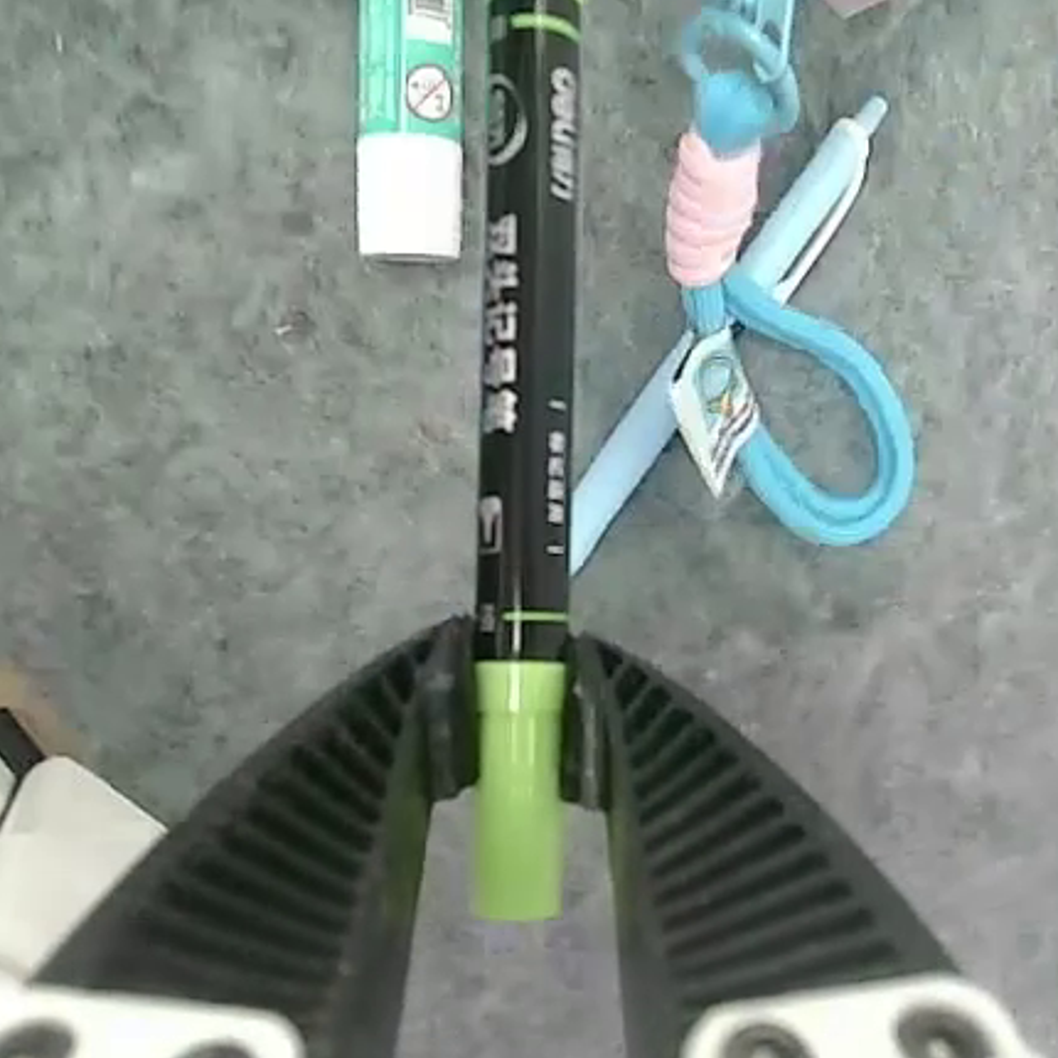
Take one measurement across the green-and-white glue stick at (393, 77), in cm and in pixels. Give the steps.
Actual size: about 1.9 cm
Endpoints: (357, 77), (460, 79)
Apparent size = sqrt((460 - 357)^2 + (79 - 77)^2) = 103 px
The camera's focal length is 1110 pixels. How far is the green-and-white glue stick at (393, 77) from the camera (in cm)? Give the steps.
Depth = focal length * actual size / apparent size = 1110 * 1.9 / 103 = 20.5 cm
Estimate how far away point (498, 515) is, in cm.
13.0
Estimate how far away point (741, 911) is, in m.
0.090
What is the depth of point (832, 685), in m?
0.273
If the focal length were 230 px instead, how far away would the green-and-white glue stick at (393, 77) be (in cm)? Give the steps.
Depth = focal length * actual size / apparent size = 230 * 1.9 / 103 = 4.2 cm
